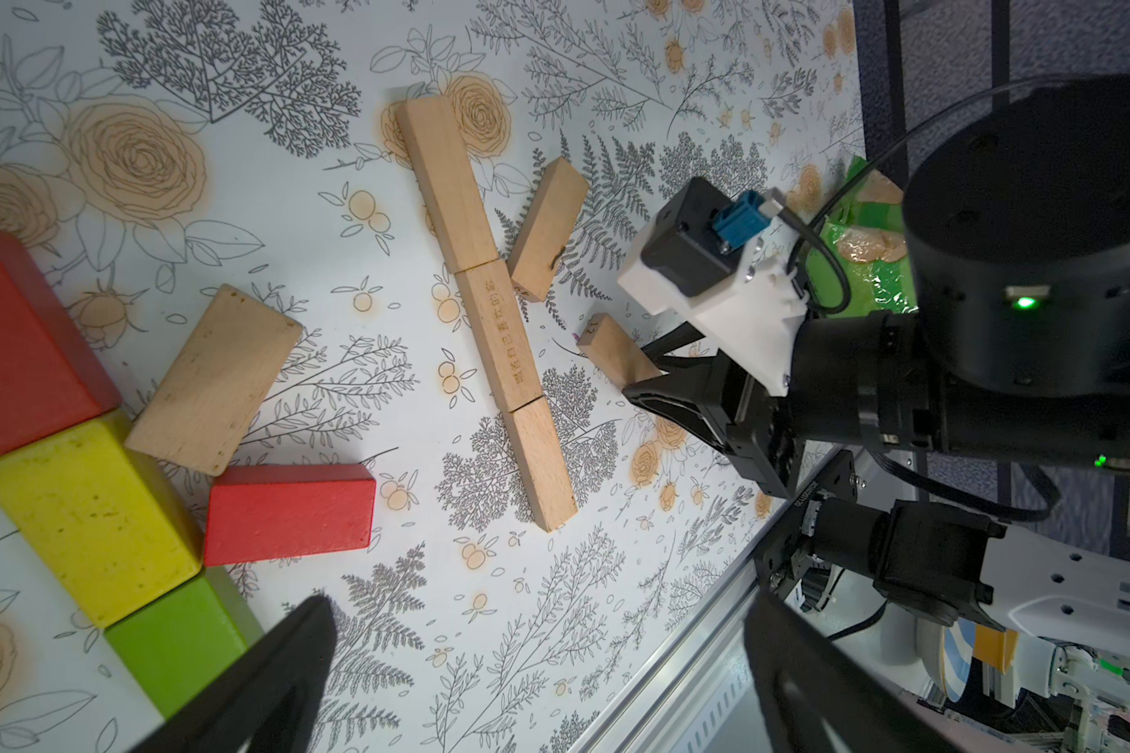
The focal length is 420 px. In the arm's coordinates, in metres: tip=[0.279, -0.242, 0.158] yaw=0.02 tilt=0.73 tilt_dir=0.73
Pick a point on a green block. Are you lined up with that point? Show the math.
Green block: pixel (186, 636)
Where the gripper would land if lowered straight down: (376, 478)
Offset right in the image ≈ -0.071 m
Offset up in the image ≈ -0.037 m
Image right, in the arm's axes = (cos(yaw), sin(yaw)) = (cos(0.02), sin(0.02)) = (1.000, 0.020)
Image up, in the arm's axes = (-sin(yaw), cos(yaw)) = (-0.020, 1.000)
Move = offset right · image right + offset up · image up = -0.071 · (1.000, 0.020) + (-0.037) · (-0.020, 1.000) = (-0.070, -0.038) m
Goal = tip + move = (0.279, -0.242) + (-0.070, -0.038) = (0.209, -0.280) m
Distance to move = √((-0.070)² + (-0.038)²) = 0.080 m
Lined up (within 0.02 m)? 0.080 ≥ 0.02, so no
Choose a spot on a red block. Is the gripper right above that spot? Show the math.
Red block: pixel (282, 511)
Where the gripper would land if lowered straight down: (376, 478)
Offset right in the image ≈ -0.041 m
Offset up in the image ≈ 0.000 m
Image right, in the arm's axes = (cos(yaw), sin(yaw)) = (cos(0.02), sin(0.02)) = (1.000, 0.020)
Image up, in the arm's axes = (-sin(yaw), cos(yaw)) = (-0.020, 1.000)
Move = offset right · image right + offset up · image up = -0.041 · (1.000, 0.020) + 0.000 · (-0.020, 1.000) = (-0.041, -0.001) m
Goal = tip + move = (0.279, -0.242) + (-0.041, -0.001) = (0.238, -0.243) m
Distance to move = √((-0.041)² + (-0.001)²) = 0.041 m
Lined up (within 0.02 m)? 0.041 ≥ 0.02, so no
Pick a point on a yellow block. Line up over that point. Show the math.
Yellow block: pixel (94, 506)
Where the gripper would land if lowered straight down: (376, 478)
Offset right in the image ≈ -0.093 m
Offset up in the image ≈ 0.011 m (measured parallel to the ground, though from here the point appears below the landing spot)
Image right, in the arm's axes = (cos(yaw), sin(yaw)) = (cos(0.02), sin(0.02)) = (1.000, 0.020)
Image up, in the arm's axes = (-sin(yaw), cos(yaw)) = (-0.020, 1.000)
Move = offset right · image right + offset up · image up = -0.093 · (1.000, 0.020) + 0.011 · (-0.020, 1.000) = (-0.093, 0.009) m
Goal = tip + move = (0.279, -0.242) + (-0.093, 0.009) = (0.186, -0.233) m
Distance to move = √((-0.093)² + 0.009²) = 0.093 m
Lined up already (within 0.02 m)? 0.093 ≥ 0.02, so no
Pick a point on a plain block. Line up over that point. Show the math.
Plain block: pixel (194, 421)
Where the gripper would land if lowered straight down: (376, 478)
Offset right in the image ≈ -0.067 m
Offset up in the image ≈ 0.034 m
Image right, in the arm's axes = (cos(yaw), sin(yaw)) = (cos(0.02), sin(0.02)) = (1.000, 0.020)
Image up, in the arm's axes = (-sin(yaw), cos(yaw)) = (-0.020, 1.000)
Move = offset right · image right + offset up · image up = -0.067 · (1.000, 0.020) + 0.034 · (-0.020, 1.000) = (-0.068, 0.033) m
Goal = tip + move = (0.279, -0.242) + (-0.068, 0.033) = (0.211, -0.209) m
Distance to move = √((-0.068)² + 0.033²) = 0.076 m
Lined up already (within 0.02 m)? 0.076 ≥ 0.02, so no
